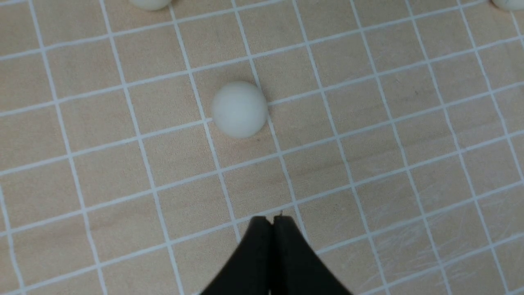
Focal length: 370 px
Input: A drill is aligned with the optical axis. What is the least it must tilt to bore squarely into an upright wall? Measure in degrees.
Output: 78
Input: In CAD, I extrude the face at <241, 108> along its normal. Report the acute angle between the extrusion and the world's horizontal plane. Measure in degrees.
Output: 81
